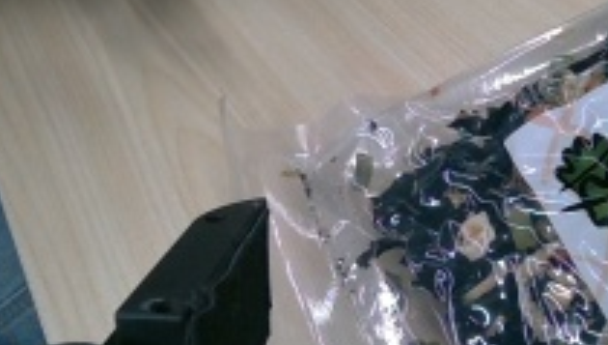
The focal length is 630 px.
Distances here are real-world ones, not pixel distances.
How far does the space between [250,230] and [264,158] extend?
0.118 meters

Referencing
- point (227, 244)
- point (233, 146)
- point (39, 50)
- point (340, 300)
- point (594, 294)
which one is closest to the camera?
point (227, 244)

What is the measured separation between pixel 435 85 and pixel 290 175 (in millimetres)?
54

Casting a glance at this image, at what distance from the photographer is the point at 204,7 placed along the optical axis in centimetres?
26.3

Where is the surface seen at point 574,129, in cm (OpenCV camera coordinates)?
(6.9, -1.1, 15.3)

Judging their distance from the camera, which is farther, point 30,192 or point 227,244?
point 30,192

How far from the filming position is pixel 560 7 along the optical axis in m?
0.195

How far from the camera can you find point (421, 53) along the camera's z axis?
0.207 m

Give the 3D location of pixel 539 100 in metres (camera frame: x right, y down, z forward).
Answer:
(0.063, -0.020, 0.163)

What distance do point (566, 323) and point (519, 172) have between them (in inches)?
1.59

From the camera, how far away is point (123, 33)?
274 millimetres

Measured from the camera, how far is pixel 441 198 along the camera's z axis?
6.36 inches

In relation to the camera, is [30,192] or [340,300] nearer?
[340,300]

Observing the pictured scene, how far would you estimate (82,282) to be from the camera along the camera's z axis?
0.212m

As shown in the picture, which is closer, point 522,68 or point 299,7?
point 522,68

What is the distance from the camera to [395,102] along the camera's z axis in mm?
200

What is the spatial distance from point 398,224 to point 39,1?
0.742 feet

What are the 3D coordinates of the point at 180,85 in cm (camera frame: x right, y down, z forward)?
(-4.5, -3.2, 24.4)

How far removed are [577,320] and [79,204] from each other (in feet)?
0.563

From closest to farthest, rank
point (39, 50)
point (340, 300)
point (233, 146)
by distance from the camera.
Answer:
point (340, 300)
point (233, 146)
point (39, 50)

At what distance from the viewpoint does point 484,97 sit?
0.598 ft

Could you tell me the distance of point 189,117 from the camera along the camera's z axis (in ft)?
0.763

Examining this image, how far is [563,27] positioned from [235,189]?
4.53 inches
